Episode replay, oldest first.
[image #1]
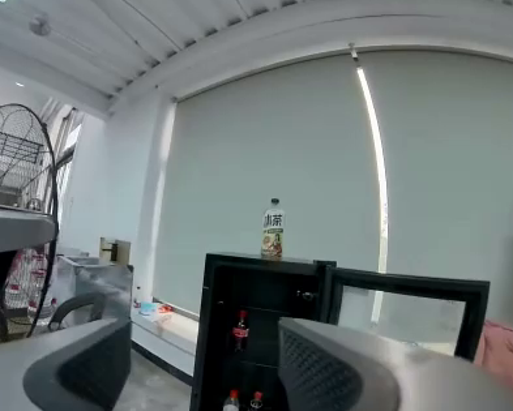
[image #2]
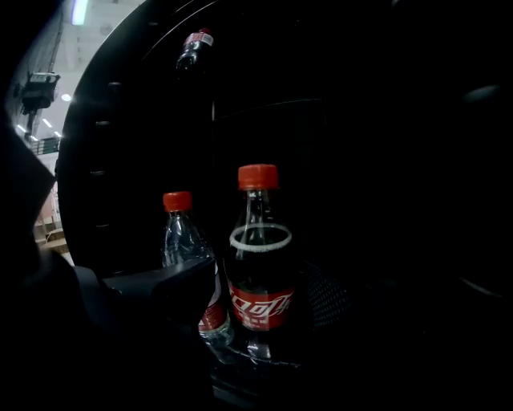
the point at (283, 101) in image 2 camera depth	23 cm
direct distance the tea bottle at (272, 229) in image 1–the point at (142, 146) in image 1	181 cm
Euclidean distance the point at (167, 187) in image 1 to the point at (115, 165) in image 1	83 cm
